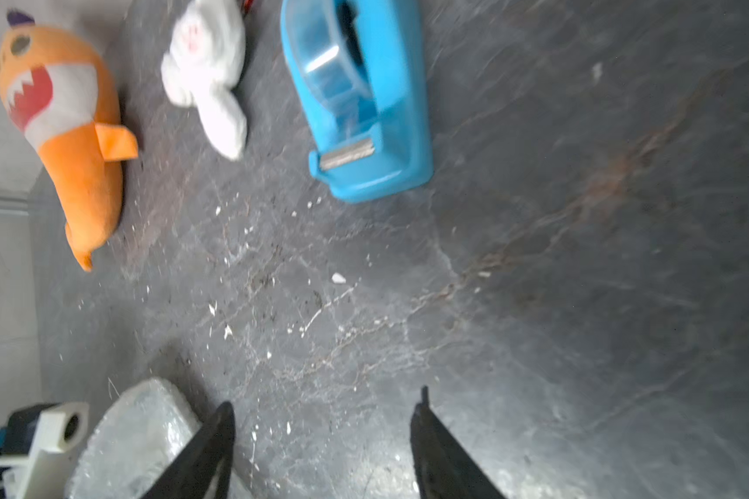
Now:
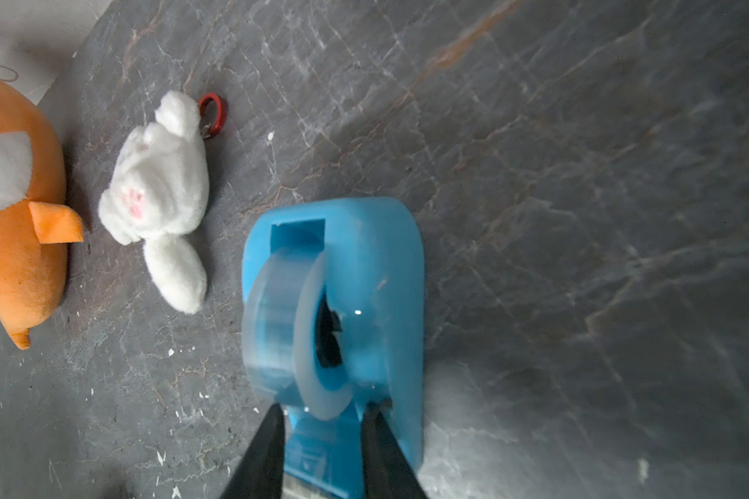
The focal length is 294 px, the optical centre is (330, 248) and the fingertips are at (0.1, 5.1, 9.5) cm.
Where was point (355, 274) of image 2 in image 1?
out of view
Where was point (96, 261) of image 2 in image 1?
[148, 173]
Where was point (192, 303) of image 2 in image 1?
[236, 142]
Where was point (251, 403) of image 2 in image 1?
[290, 209]
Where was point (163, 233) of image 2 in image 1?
[212, 79]
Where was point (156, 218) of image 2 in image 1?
[208, 50]
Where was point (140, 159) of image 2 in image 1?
[195, 7]
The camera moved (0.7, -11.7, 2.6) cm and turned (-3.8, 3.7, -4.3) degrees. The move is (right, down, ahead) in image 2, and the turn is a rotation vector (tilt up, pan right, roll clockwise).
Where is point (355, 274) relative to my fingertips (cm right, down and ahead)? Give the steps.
Same point in image 1: out of view, so can't triangulate
Estimated depth ≈ 8.3 cm
Right of the camera = (x - centre x) * depth / focal length = (355 - 330) * 8.3 / 294 = 0.7 cm
Down from the camera = (y - centre y) * depth / focal length = (274 - 248) * 8.3 / 294 = 0.7 cm
From the fingertips = (right, down, depth) - fingertips = (0.7, 0.7, 8.3) - (0.1, 5.1, 9.5) = (0.6, -4.4, -1.2) cm
Would the fingertips close on that exact spot? no
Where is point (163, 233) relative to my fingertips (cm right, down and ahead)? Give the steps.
Same point in image 1: (212, 79)
Lens distortion: small, but non-square pixels can throw off triangulation
Estimated depth ≈ 16.0 cm
Right of the camera = (x - centre x) * depth / focal length = (163 - 330) * 16.0 / 294 = -9.1 cm
Down from the camera = (y - centre y) * depth / focal length = (233 - 248) * 16.0 / 294 = -0.8 cm
From the fingertips = (right, down, depth) - fingertips = (-9.1, -0.8, 16.0) - (0.1, 5.1, 9.5) = (-9.2, -5.9, 6.5) cm
Would the fingertips close on that exact spot? no
